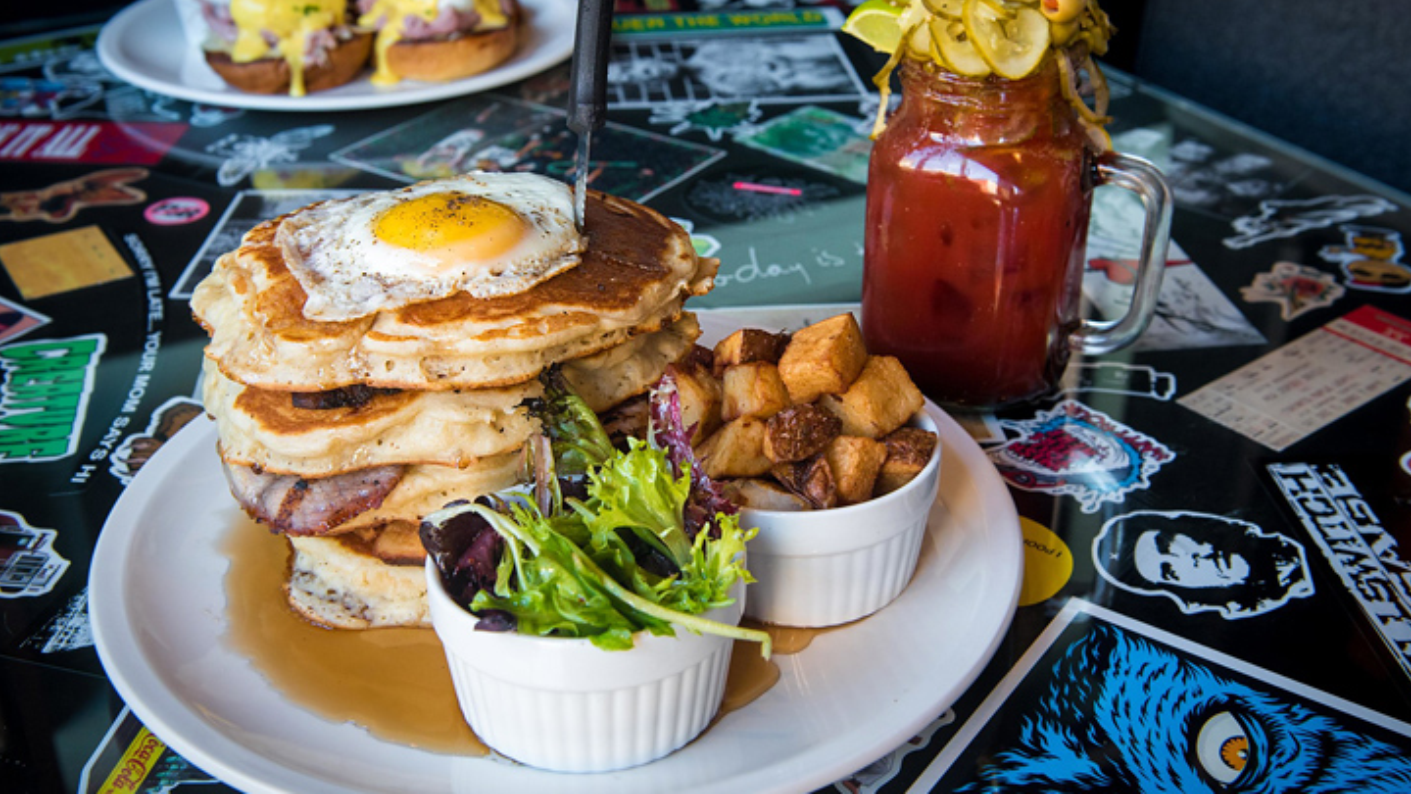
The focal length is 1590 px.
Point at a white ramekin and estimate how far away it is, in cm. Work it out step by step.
Location: (583, 691)
Endpoints: (453, 679), (720, 698)
Span in pixels = √((720 − 453)² + (698 − 679)²) = 268 px
Actual span ≈ 6.7 cm
Depth = focal length × actual span ÷ span in pixels = 1590 × 6.7 ÷ 268 = 39.8 cm
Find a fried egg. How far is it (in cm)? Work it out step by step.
Location: (432, 244)
Endpoints: (287, 263), (573, 220)
Span in pixels = √((573 − 287)² + (263 − 220)²) = 289 px
Actual span ≈ 8.6 cm
Depth = focal length × actual span ÷ span in pixels = 1590 × 8.6 ÷ 289 = 47.3 cm
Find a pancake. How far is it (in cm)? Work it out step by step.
Location: (459, 322)
Endpoints: (208, 346), (710, 283)
Span in pixels = √((710 − 208)² + (346 − 283)²) = 506 px
Actual span ≈ 14.4 cm
Depth = focal length × actual span ÷ span in pixels = 1590 × 14.4 ÷ 506 = 45.2 cm
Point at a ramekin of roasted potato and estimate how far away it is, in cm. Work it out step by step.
Location: (816, 467)
Endpoints: (773, 334), (863, 616)
Span in pixels = √((863 − 773)² + (616 − 334)²) = 296 px
Actual span ≈ 8.6 cm
Depth = focal length × actual span ÷ span in pixels = 1590 × 8.6 ÷ 296 = 46.2 cm
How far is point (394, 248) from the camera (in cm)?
46.8
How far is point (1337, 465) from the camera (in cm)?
54.6
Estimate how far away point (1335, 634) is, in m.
0.469
